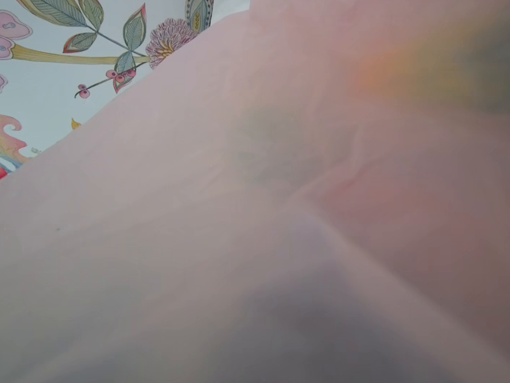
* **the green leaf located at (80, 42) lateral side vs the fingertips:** Left
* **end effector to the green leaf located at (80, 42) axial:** 295 millimetres
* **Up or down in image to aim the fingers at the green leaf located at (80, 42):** Up
